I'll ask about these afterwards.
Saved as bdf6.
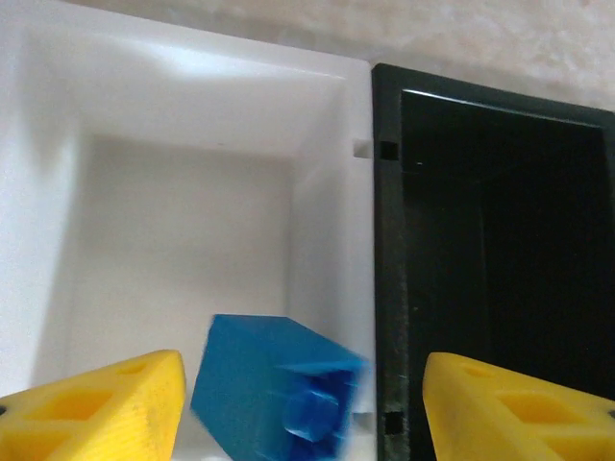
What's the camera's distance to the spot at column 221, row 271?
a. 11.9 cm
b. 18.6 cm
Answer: b. 18.6 cm
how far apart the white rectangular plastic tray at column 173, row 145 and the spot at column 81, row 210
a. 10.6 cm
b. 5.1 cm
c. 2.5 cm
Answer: b. 5.1 cm
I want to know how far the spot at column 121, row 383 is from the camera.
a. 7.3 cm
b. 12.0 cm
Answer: a. 7.3 cm
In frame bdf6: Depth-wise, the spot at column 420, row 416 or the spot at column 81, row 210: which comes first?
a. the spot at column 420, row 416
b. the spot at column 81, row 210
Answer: b. the spot at column 81, row 210
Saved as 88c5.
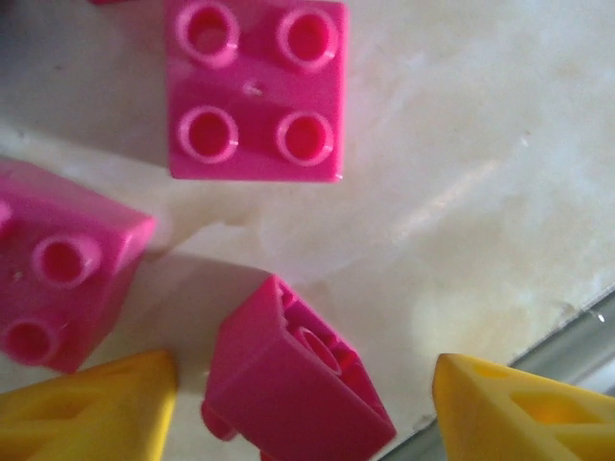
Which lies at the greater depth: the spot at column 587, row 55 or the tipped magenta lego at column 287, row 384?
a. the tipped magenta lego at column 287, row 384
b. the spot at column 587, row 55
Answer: b. the spot at column 587, row 55
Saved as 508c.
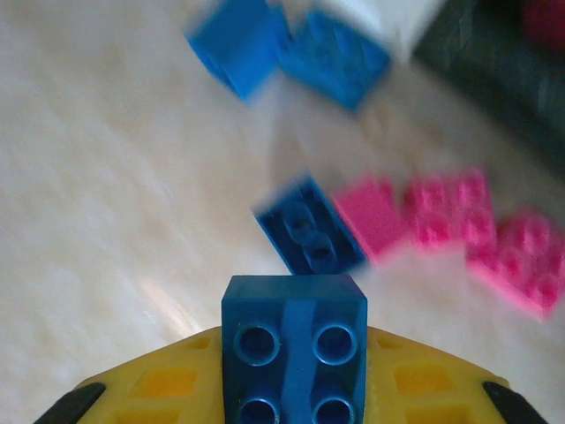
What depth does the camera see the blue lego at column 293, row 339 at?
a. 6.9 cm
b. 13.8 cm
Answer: a. 6.9 cm
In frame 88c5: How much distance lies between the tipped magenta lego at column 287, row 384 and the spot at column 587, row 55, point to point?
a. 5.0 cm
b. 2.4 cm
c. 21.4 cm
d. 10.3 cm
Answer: d. 10.3 cm
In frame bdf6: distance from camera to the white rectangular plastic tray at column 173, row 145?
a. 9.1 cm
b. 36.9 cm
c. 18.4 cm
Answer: c. 18.4 cm
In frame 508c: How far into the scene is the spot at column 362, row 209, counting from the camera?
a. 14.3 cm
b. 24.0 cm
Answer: a. 14.3 cm
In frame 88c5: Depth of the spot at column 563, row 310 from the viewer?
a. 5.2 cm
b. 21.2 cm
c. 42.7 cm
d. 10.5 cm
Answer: d. 10.5 cm
